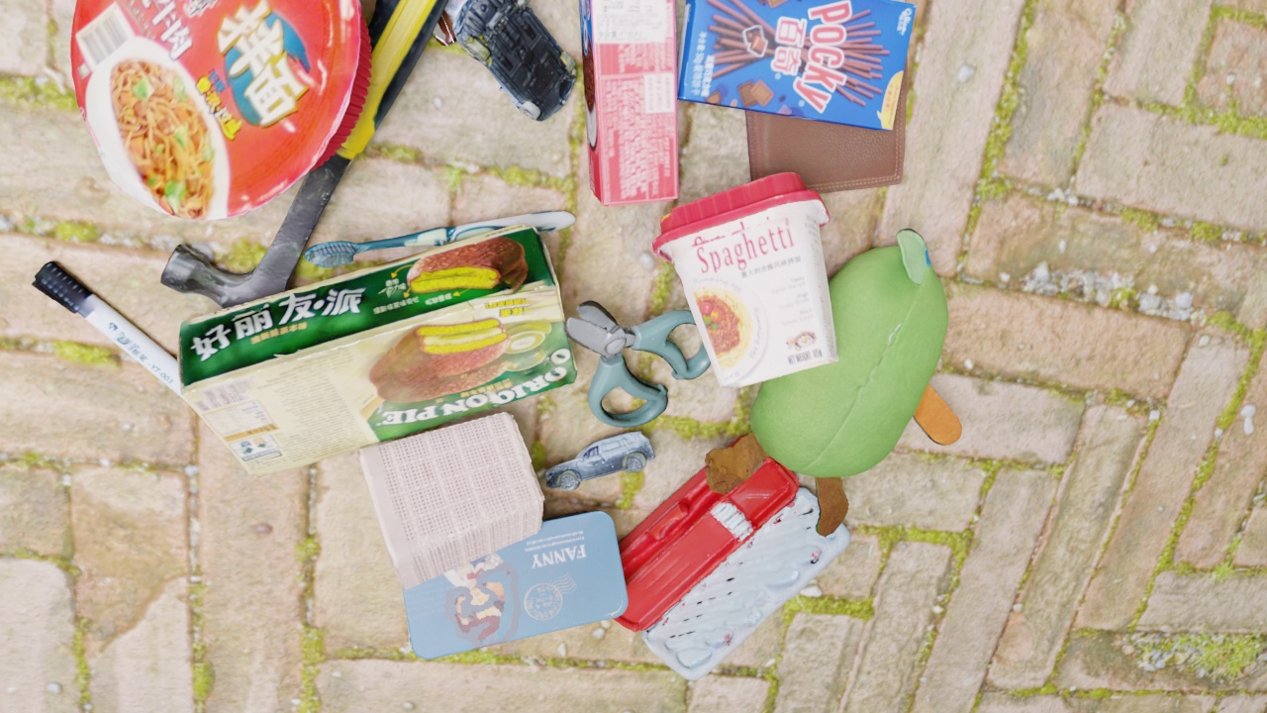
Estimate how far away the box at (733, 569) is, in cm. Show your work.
Edge pixels: (625, 627), (796, 475)
Actual size ≈ 19.8 cm
Apparent size = √((796 - 625)² + (627 - 475)²) = 229 px
Focal length ≈ 910 px
Depth = focal length · actual size / apparent size = 910 · 19.8 / 229 = 78.7 cm
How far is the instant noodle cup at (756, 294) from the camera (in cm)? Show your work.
Edge pixels: (728, 189), (789, 374)
Actual size ≈ 13.5 cm
Apparent size = √((789 - 728)² + (374 - 189)²) = 195 px
Depth = focal length · actual size / apparent size = 910 · 13.5 / 195 = 63.0 cm
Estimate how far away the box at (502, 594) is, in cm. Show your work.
Edge pixels: (405, 612), (621, 562)
Actual size ≈ 17.5 cm
Apparent size = √((621 - 405)² + (612 - 562)²) = 222 px
Depth = focal length · actual size / apparent size = 910 · 17.5 / 222 = 71.7 cm
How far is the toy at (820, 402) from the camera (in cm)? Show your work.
Edge pixels: (913, 229), (726, 491)
Actual size ≈ 25.4 cm
Apparent size = √((913 - 726)² + (491 - 229)²) = 322 px
Depth = focal length · actual size / apparent size = 910 · 25.4 / 322 = 71.8 cm
